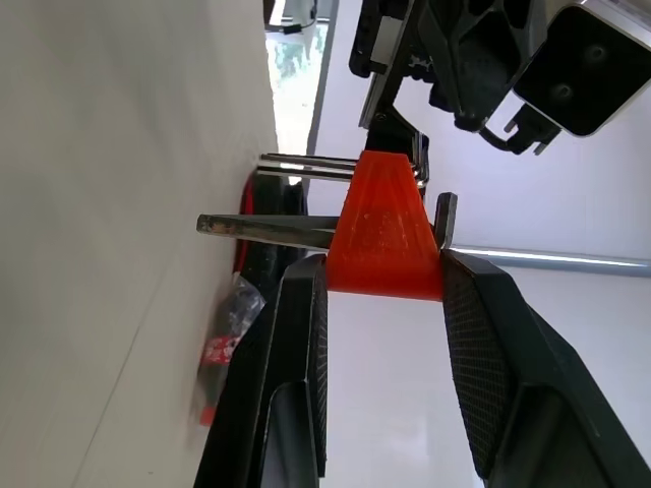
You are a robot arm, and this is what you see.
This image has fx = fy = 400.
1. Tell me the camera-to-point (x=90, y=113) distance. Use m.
0.194
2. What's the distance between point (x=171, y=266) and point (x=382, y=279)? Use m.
0.257
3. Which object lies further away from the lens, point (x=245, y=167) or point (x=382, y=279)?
point (x=245, y=167)
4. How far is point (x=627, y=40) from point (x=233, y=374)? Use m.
0.168
